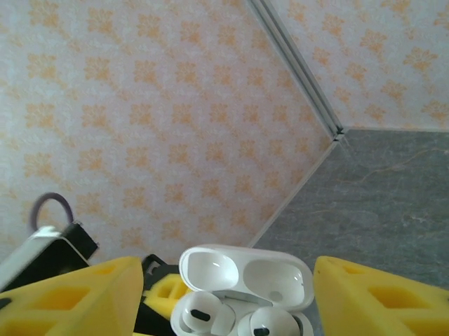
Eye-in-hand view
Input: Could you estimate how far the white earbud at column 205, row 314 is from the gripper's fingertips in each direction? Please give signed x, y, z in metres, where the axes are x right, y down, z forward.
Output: [-0.009, 0.025, 0.017]
